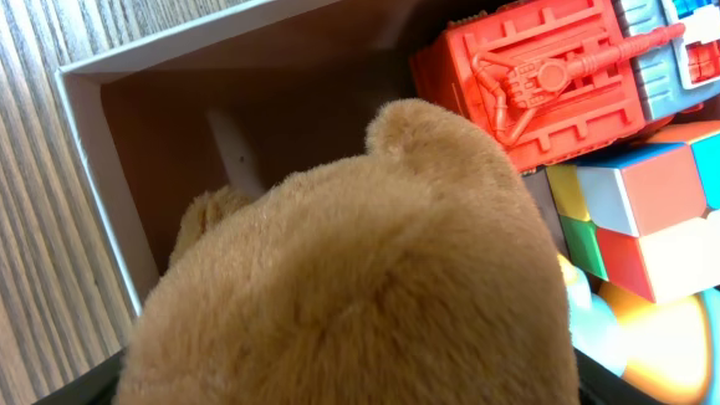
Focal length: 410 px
Operator: To bring the camera into contact with one of the small coloured block at [577, 230] or the brown plush toy at [356, 291], which needs less travel?
Robot: the brown plush toy
Operator: To make 'the brown plush toy at [356, 291] is ___ the camera than the small coloured block at [577, 230]' false, which would you put in the blank, closer to or farther from?
Robot: farther from
Operator: In the camera view, does sliding the brown plush toy at [356, 291] away from the small coloured block at [577, 230] mean moving it left or right?
Robot: left
Operator: With the picture turned half a revolution, where would the small coloured block at [577, 230] lie relative to the gripper, right or left?
Robot: left
